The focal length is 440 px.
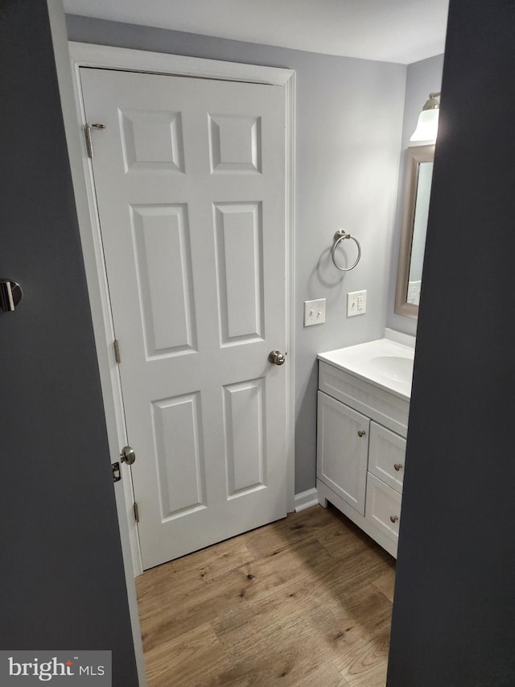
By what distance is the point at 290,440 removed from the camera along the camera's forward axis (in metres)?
2.23

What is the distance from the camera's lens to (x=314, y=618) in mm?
1751

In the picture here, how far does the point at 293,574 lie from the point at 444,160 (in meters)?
1.83

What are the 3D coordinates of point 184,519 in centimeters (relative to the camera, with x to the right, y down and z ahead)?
(-34, 81, 204)

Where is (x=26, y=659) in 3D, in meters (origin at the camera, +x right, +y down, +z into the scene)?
(-0.51, 0.69, 0.96)

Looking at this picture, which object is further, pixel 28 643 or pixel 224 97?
pixel 224 97

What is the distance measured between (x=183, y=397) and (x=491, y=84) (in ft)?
5.06

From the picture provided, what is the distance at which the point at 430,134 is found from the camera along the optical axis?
71.2 inches

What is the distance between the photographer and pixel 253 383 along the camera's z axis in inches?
80.7

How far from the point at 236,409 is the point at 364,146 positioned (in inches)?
53.2

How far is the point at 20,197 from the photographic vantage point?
0.75 metres

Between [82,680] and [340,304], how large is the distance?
1742 millimetres

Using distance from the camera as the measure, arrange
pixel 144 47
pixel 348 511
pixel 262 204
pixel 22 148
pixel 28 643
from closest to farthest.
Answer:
1. pixel 22 148
2. pixel 28 643
3. pixel 144 47
4. pixel 262 204
5. pixel 348 511

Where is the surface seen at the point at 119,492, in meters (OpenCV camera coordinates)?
(-0.34, 0.36, 1.07)

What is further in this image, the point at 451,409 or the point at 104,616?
the point at 104,616

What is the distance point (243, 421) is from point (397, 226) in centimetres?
125

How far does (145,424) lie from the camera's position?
6.03 feet

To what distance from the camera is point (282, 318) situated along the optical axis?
6.66 feet

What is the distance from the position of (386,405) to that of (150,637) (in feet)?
4.29

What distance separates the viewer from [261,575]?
6.46 feet

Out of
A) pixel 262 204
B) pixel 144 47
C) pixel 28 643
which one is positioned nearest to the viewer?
pixel 28 643

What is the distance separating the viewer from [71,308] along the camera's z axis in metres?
0.84

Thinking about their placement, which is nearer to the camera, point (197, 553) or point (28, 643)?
point (28, 643)
